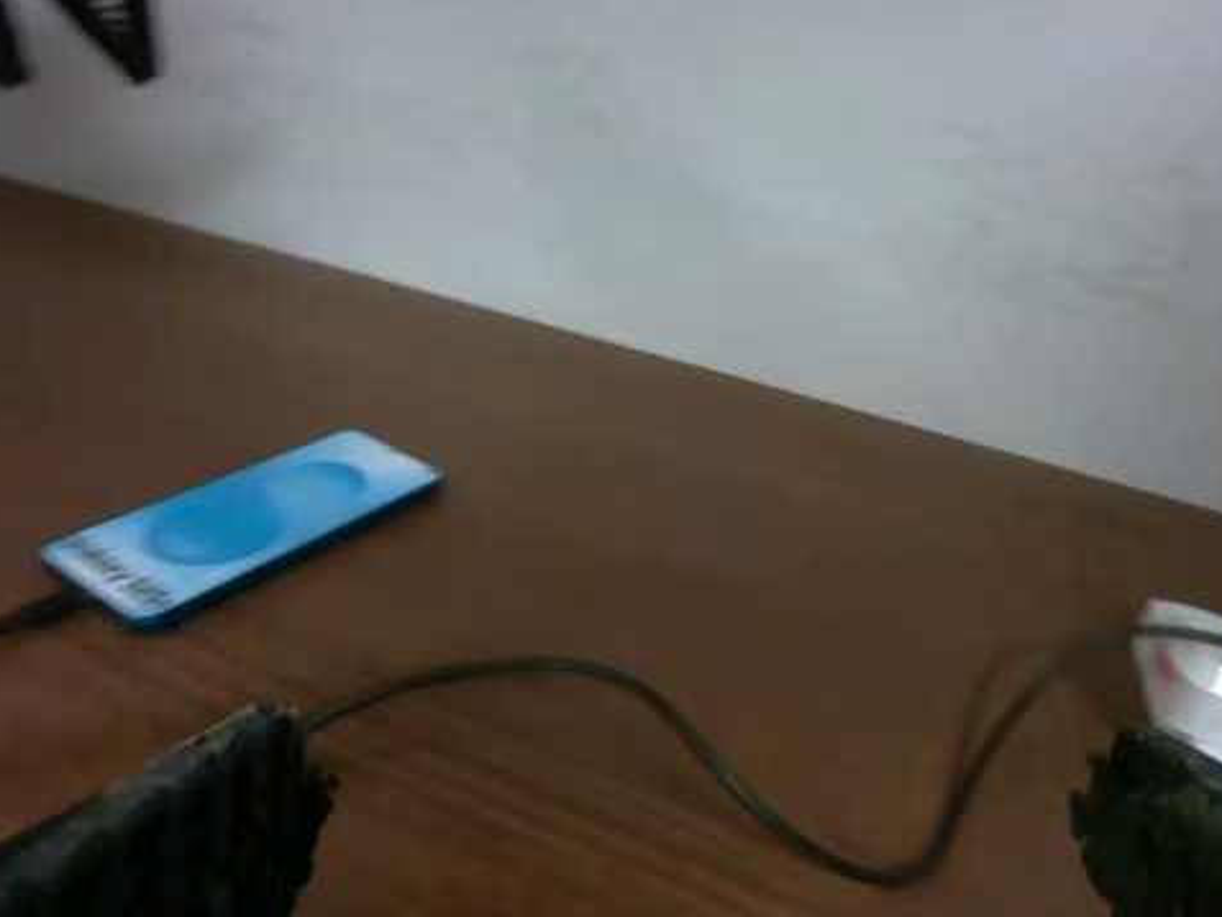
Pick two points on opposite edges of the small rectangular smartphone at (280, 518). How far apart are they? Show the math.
Physical size ≈ 15.6 cm
Edge pixels: (87, 592), (422, 464)
Size in the image = √((422 - 87)² + (592 - 464)²) = 359 px
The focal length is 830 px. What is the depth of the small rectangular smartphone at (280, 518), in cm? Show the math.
Distance from the camera = focal length × physical size / size in the image = 830 × 15.6 / 359 = 36.1 cm
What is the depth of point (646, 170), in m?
0.599
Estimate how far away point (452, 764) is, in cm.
29.2
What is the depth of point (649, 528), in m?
0.445
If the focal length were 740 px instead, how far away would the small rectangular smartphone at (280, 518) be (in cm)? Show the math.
Distance from the camera = focal length × physical size / size in the image = 740 × 15.6 / 359 = 32.2 cm
